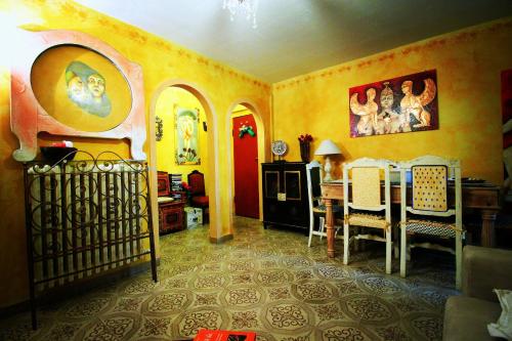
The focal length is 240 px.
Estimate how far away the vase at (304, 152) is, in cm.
423.4
